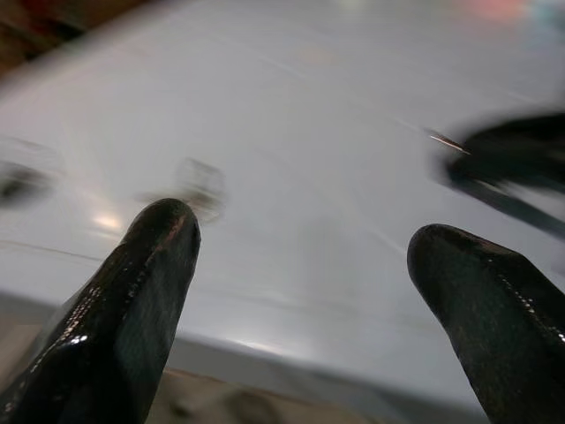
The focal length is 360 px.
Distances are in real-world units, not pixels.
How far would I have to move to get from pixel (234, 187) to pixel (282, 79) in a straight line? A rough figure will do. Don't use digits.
one hundred ninety-seven millimetres
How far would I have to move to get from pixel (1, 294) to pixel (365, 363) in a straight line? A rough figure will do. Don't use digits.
two hundred fifteen millimetres
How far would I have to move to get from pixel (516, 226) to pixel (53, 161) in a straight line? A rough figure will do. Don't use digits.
three hundred fifty-seven millimetres
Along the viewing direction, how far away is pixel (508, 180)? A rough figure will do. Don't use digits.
two hundred thirteen millimetres
